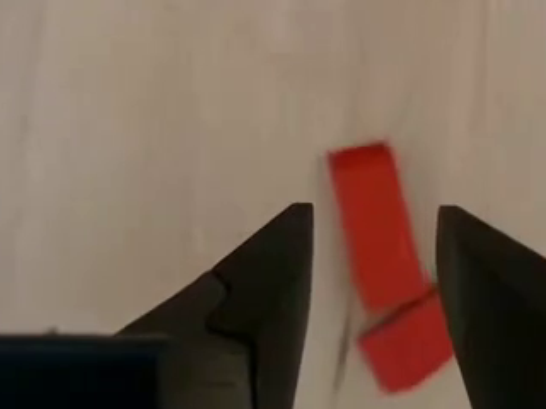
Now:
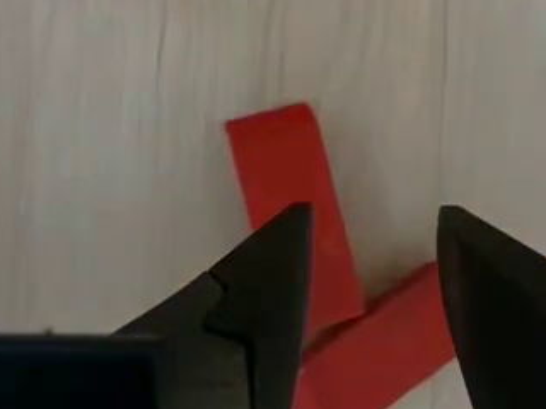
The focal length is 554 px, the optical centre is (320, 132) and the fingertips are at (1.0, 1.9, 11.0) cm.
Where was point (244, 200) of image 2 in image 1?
[341, 216]
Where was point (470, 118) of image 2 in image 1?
[501, 155]
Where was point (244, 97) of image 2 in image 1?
[341, 138]
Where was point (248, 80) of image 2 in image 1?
[343, 125]
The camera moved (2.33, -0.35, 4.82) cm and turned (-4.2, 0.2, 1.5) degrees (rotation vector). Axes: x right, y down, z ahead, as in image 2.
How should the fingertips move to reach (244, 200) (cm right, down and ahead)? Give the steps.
Match in image 1: (341, 216)
Lens distortion: small
With the camera's turn undone = (341, 216) rotated by (4.2, -0.2, -1.5) degrees = (341, 174)
Parallax in x = 341 - 244 = 97 px
Pixels from centre = 341 - 320 = 21 px
Depth = (focal length * move right - pixels from centre * move ahead) / parallax = (554 * 2.33 - 21 * 4.82) / 97 = (1290.82 - 101.22) / 97 = 1189.6 / 97 = 12.3 cm
Right of the camera = (x - centre x) * depth / focal length = (244 - 320) * 12.3 / 554 = -1.7 cm
Down from the camera = (y - centre y) * depth / focal length = (200 - 132) * 12.3 / 554 = 1.5 cm
From the fingertips = (right, down, depth) - fingertips = (-1.7, 1.5, 12.3) - (1.0, 1.9, 11.0) = (-2.7, -0.4, 1.3) cm
Would the fingertips close on that exact spot? maybe
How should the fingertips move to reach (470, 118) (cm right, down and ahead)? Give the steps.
Match in image 1: (501, 155)
Lens distortion: small
With the camera's turn undone = (501, 155) rotated by (4.2, -0.2, -1.5) degrees = (499, 110)
Parallax in x = 499 - 470 = 29 px
Pixels from centre = 499 - 320 = 179 px
Depth = (focal length * move right - pixels from centre * move ahead) / parallax = (554 * 2.33 - 179 * 4.82) / 29 = (1290.82 - 862.78) / 29 = 428.04 / 29 = 14.8 cm
Right of the camera = (x - centre x) * depth / focal length = (470 - 320) * 14.8 / 554 = 4.0 cm
Down from the camera = (y - centre y) * depth / focal length = (118 - 132) * 14.8 / 554 = -0.4 cm
From the fingertips = (right, down, depth) - fingertips = (4.0, -0.4, 14.8) - (1.0, 1.9, 11.0) = (3.0, -2.3, 3.8) cm
Would the fingertips close on that exact spot? no
